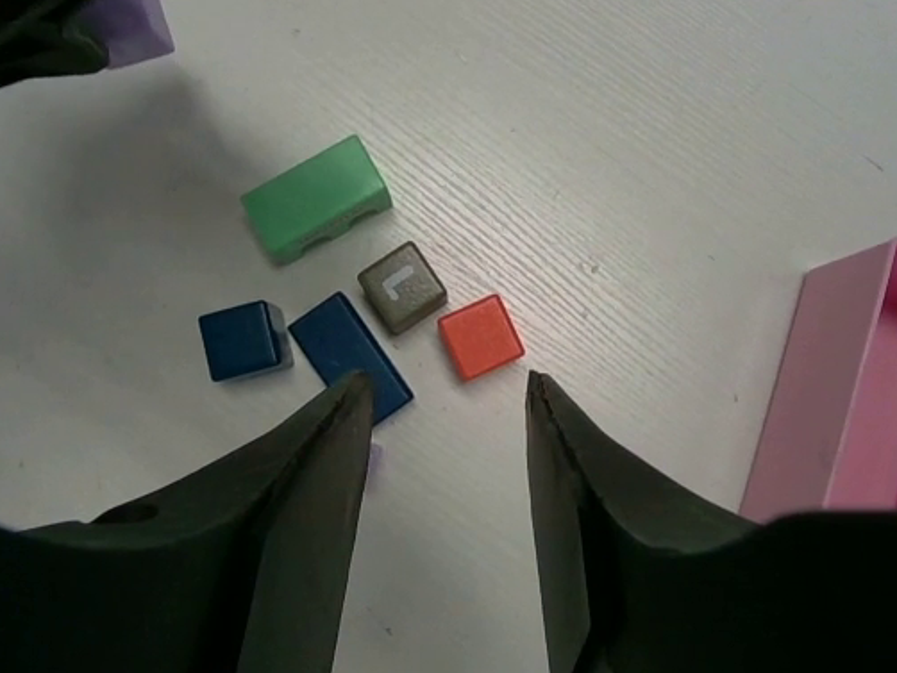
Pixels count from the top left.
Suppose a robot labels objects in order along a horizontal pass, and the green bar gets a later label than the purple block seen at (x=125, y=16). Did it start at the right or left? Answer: left
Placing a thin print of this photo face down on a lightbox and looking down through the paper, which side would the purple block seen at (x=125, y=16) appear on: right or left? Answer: right
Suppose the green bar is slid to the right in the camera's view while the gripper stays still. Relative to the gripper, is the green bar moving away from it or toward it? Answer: toward it
